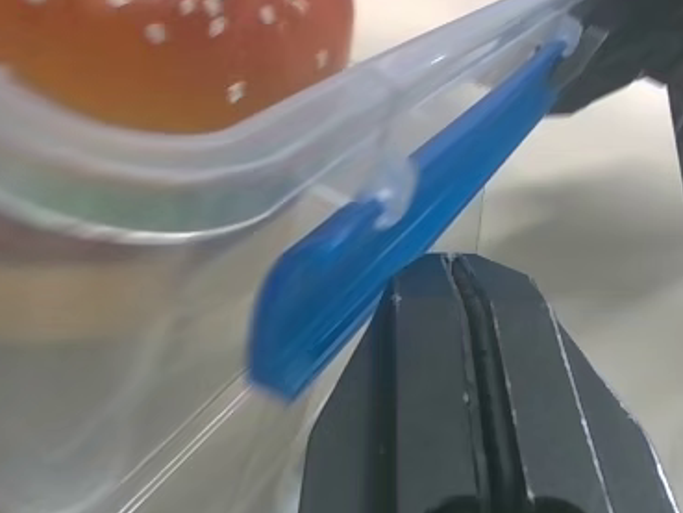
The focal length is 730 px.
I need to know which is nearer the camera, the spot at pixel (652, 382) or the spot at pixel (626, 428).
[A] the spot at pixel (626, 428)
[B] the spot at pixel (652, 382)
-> A
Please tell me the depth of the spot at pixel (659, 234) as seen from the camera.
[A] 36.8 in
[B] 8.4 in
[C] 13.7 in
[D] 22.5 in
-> C
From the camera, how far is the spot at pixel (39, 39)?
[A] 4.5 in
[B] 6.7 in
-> A
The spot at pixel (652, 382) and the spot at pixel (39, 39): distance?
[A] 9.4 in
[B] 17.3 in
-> A
